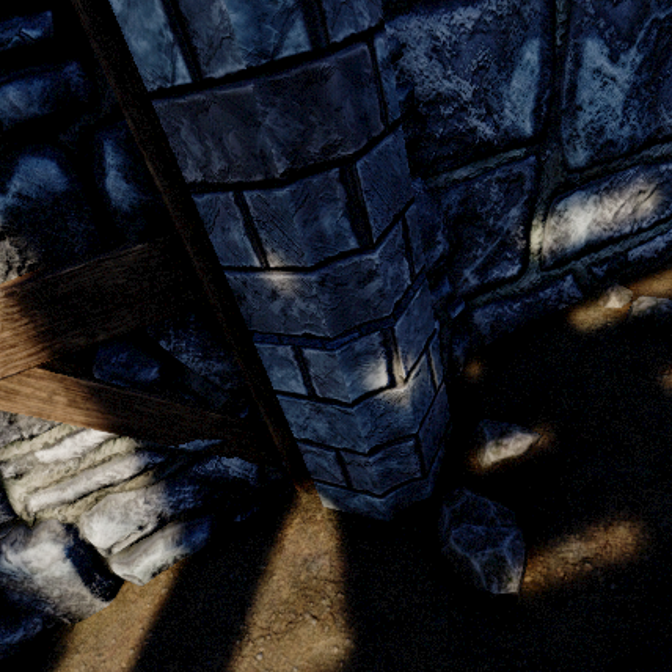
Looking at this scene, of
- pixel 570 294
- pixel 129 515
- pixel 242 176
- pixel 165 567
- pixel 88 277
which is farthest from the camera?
pixel 570 294

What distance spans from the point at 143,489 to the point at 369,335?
1256 mm

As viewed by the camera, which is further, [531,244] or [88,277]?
[531,244]

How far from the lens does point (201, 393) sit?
202 cm

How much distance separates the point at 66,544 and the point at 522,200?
2420 mm

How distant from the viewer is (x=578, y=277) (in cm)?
249

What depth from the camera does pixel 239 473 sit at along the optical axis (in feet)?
7.25

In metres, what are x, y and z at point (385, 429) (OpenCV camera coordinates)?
(0.18, 0.34, 1.79)

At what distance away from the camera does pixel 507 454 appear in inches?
76.9

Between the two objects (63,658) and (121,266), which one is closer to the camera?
(121,266)

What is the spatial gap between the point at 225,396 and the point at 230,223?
851mm

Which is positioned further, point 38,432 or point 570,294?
point 570,294

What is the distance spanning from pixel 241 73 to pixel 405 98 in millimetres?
865

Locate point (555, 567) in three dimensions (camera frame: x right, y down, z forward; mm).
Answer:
(741, 782, 1646)

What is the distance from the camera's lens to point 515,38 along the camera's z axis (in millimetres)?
1858

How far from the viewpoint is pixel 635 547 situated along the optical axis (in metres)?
1.59

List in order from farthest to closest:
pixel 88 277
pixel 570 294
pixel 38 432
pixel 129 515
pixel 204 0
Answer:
pixel 570 294 → pixel 129 515 → pixel 38 432 → pixel 88 277 → pixel 204 0

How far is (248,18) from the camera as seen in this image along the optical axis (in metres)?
1.10

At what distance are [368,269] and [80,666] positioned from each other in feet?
6.79

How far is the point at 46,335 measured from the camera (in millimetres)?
1696

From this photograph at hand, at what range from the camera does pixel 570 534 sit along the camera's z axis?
5.57ft

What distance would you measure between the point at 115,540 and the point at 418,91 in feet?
7.13

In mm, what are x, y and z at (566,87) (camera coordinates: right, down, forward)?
(920, -989, 2000)
